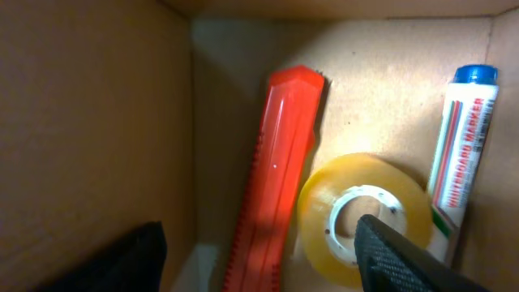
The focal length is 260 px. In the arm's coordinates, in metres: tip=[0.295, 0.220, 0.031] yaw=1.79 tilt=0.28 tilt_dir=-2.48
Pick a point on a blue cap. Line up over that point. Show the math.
Blue cap: pixel (480, 74)
Spot straight below the gripper: (264, 210)
Gap right in the picture ≈ 0.083 m
Gap up in the picture ≈ 0.060 m
Picture right, in the arm's axes = (cos(yaw), sin(yaw)) = (cos(1.79), sin(1.79)) = (-0.217, 0.976)
Picture up, in the arm's axes = (-sin(yaw), cos(yaw)) = (-0.976, -0.217)
Move = gap right * picture right + gap up * picture up = 0.083 * (-0.217, 0.976) + 0.060 * (-0.976, -0.217) = (-0.077, 0.068) m
New position = tip + move = (0.295, 0.220) + (-0.077, 0.068) = (0.218, 0.288) m
Length of the move = sqrt((-0.077)^2 + 0.068^2) = 0.103 m
Lined up already (within 0.02 m)? 0.103 >= 0.02, so no
